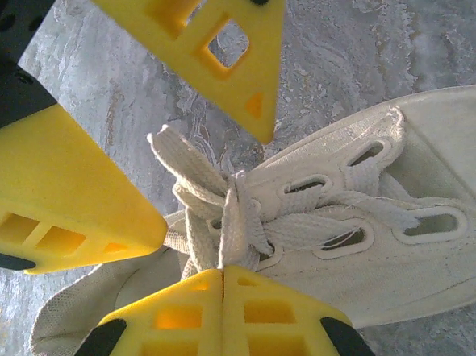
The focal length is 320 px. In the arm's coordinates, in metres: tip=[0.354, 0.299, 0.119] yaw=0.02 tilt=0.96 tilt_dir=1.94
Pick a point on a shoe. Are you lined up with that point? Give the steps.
Shoe: pixel (358, 216)
Spot straight below the gripper: (302, 295)
Offset right in the picture ≈ 0.038 m
Offset up in the picture ≈ 0.023 m
Picture right, in the arm's axes = (cos(yaw), sin(yaw)) = (cos(0.02), sin(0.02)) = (1.000, 0.020)
Picture up, in the arm's axes = (-sin(yaw), cos(yaw)) = (-0.020, 1.000)
Move = offset right · picture right + offset up · picture up = 0.038 · (1.000, 0.020) + 0.023 · (-0.020, 1.000) = (0.038, 0.024) m
Goal = tip + move = (0.354, 0.299) + (0.038, 0.024) = (0.392, 0.323) m
Distance to move = √(0.038² + 0.024²) = 0.045 m
Lined up (within 0.02 m)? 0.045 ≥ 0.02, so no
